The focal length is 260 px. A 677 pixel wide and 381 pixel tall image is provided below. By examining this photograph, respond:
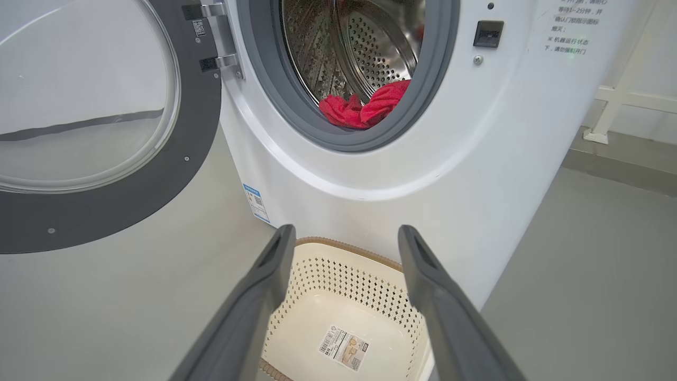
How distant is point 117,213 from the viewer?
1.299 feet

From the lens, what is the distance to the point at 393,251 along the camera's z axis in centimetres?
45.0

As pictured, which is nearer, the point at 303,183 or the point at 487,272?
the point at 487,272

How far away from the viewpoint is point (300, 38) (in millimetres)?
498

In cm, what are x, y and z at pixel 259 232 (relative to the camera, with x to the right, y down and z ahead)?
(-21.0, 11.6, 70.5)

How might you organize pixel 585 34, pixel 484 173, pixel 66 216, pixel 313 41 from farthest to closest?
1. pixel 313 41
2. pixel 66 216
3. pixel 484 173
4. pixel 585 34

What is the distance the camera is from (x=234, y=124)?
550mm

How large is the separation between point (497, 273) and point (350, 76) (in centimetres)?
49.2

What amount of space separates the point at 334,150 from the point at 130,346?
0.534m

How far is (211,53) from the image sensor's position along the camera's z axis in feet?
1.409

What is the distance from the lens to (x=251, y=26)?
0.403 meters

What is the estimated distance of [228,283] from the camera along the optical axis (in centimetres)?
57.5

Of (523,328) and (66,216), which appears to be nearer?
(66,216)

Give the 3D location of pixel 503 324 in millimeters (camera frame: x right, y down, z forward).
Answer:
(302, 243, 459)

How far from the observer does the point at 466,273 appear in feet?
1.236

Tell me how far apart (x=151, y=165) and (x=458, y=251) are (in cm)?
49.7

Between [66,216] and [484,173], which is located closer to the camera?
[484,173]

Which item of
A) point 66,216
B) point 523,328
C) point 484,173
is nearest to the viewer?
point 484,173

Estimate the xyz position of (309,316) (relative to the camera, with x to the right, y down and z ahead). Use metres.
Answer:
(-0.052, 0.247, 0.501)

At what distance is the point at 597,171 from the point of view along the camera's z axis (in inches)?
30.09

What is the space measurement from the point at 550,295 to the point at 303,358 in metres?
0.485

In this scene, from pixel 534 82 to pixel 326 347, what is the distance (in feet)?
1.563

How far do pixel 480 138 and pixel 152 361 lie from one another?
631 mm
